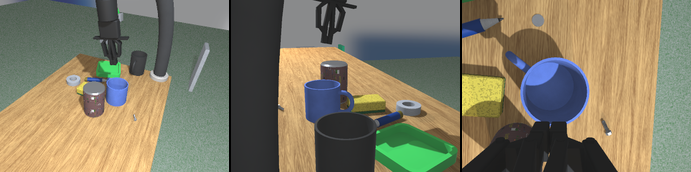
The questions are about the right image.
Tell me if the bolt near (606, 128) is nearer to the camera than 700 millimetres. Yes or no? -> yes
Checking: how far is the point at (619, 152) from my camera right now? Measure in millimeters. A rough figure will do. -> 333 millimetres
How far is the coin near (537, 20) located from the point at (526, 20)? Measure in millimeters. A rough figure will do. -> 18 millimetres
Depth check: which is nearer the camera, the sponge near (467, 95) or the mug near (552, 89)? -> the sponge
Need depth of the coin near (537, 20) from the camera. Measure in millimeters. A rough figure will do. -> 278 millimetres
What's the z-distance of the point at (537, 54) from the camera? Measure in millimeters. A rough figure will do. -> 285 millimetres
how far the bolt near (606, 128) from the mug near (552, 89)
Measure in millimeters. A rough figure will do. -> 114 millimetres
